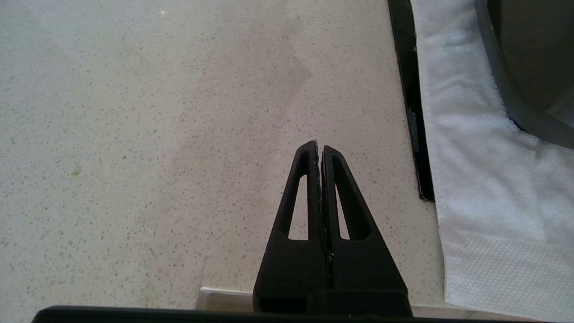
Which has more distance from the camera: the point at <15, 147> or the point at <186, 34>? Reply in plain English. The point at <186, 34>.
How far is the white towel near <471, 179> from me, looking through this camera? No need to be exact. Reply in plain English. Roughly 0.31 meters from the viewpoint.
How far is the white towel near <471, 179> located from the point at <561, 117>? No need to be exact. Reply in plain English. It's about 0.10 meters.
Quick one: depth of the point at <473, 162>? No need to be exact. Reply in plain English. 0.32 meters or so.
